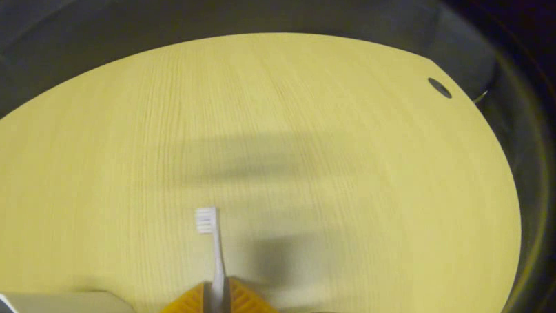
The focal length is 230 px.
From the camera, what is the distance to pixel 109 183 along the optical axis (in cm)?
17.1

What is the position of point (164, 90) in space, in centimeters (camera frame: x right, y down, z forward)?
(-13.6, -10.2, 24.9)

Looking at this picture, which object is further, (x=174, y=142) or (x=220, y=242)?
(x=174, y=142)

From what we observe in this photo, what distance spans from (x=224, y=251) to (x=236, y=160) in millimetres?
91

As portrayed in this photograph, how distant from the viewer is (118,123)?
0.702 feet

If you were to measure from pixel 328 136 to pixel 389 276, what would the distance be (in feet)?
0.536

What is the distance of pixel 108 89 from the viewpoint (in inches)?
9.90

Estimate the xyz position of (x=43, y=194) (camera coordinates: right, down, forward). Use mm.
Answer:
(-270, 35, 149)

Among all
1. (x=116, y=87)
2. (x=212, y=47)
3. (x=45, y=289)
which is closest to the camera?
(x=45, y=289)

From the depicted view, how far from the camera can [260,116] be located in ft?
0.766

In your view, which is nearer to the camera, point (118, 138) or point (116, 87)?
point (118, 138)

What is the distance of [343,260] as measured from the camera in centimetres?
16.3

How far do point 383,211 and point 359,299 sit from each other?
9.2cm

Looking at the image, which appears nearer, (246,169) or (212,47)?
(246,169)

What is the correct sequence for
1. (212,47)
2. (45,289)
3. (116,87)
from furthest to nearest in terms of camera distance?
(212,47) > (116,87) > (45,289)

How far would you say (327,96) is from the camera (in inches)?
10.42

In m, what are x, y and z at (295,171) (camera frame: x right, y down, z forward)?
(0.016, 0.015, 0.202)

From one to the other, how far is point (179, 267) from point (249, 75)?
0.847 ft

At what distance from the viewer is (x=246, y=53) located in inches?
12.03

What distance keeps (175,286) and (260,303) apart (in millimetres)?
78

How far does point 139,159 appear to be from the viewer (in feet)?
0.622

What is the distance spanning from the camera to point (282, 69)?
0.940 feet

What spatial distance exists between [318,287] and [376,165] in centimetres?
14.3
